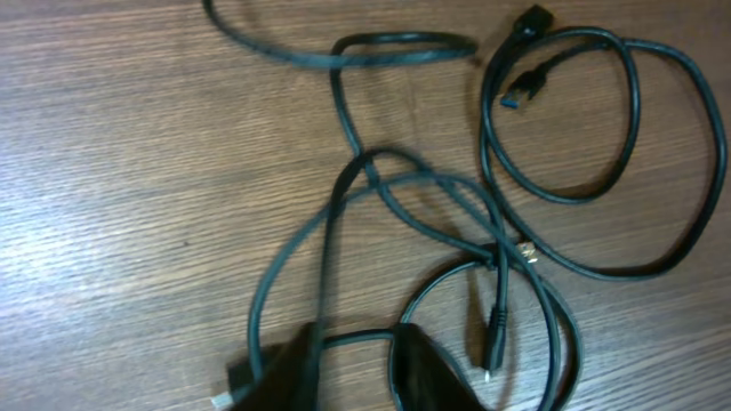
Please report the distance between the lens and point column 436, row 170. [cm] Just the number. 22.9
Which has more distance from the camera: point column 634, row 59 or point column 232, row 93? point column 634, row 59
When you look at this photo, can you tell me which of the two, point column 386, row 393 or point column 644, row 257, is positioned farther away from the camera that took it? point column 644, row 257
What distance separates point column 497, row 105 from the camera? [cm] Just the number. 23.8
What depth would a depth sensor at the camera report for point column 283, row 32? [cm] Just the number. 21.5
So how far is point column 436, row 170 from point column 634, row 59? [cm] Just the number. 17.0
